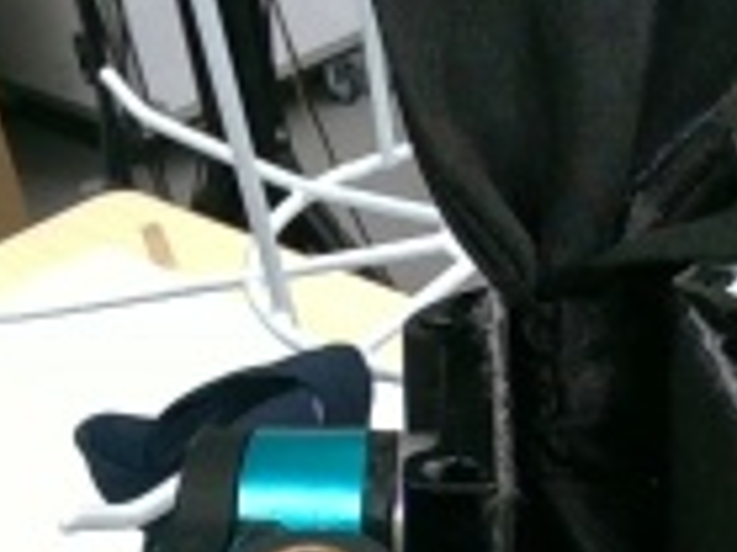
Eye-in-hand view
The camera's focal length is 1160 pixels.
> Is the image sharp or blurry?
Blurry and low-res
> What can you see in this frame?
Black fabric, a shiny teal cylindrical part, a dark navy strip of cloth, white rods or tubes, and a light wood-coloured tabletop with a white surface on it.
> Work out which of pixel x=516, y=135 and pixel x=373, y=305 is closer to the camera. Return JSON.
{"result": "pixel x=516, y=135"}
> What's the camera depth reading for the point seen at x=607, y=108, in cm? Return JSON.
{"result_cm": 10.0}
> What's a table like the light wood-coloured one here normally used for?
Working or putting things on
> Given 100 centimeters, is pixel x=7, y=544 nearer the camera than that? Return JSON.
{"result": true}
